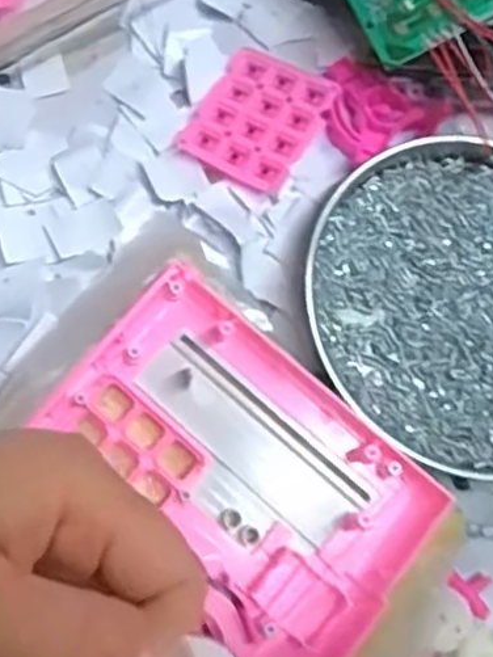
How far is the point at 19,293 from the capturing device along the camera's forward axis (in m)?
0.326

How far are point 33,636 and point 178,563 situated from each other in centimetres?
4.5

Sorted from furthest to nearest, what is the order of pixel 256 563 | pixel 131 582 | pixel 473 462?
pixel 473 462
pixel 256 563
pixel 131 582

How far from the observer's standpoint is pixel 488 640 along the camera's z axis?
323 millimetres

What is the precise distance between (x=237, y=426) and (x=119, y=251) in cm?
8.7

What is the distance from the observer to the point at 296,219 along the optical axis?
34.4cm

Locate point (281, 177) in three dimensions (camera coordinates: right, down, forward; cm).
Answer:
(1.5, -6.5, 34.3)

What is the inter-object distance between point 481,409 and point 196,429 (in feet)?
0.380

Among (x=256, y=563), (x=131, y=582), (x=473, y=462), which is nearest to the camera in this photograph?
(x=131, y=582)

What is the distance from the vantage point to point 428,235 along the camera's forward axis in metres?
0.351

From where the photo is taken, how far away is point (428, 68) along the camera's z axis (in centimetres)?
33.6

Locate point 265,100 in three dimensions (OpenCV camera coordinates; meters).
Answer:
(0.009, -0.102, 0.351)

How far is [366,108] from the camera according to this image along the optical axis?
0.355 meters

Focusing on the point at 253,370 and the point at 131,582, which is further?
the point at 253,370

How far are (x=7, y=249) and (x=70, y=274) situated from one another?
1.25 inches

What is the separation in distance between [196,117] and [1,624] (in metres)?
0.234

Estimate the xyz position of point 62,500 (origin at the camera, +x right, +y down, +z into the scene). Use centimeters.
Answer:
(-4.6, 4.2, 20.1)

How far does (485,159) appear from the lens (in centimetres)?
35.3

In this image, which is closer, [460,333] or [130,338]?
[130,338]

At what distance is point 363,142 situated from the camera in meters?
0.347

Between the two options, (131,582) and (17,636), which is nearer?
(17,636)

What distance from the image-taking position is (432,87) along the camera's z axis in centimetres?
34.6

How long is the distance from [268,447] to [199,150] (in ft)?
0.427
